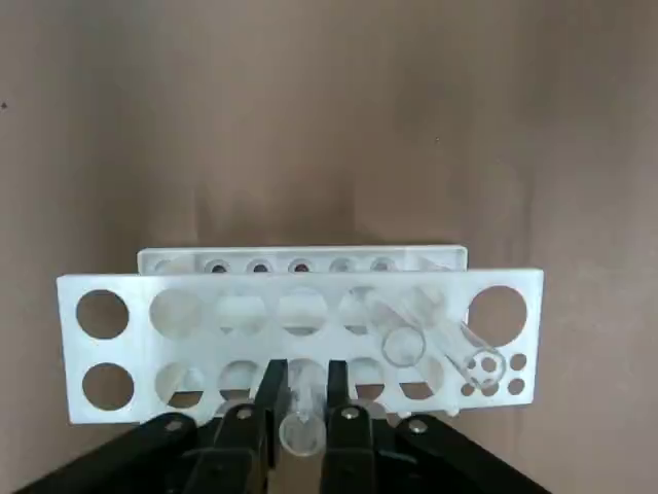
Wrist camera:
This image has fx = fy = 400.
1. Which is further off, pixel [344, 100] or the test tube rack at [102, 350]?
pixel [344, 100]
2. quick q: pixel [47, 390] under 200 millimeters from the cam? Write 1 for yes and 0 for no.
0
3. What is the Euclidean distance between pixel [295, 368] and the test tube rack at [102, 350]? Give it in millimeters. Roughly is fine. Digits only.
85
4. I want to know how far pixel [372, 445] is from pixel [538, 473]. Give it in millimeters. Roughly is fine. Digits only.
290
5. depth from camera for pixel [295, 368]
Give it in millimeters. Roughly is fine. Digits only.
178
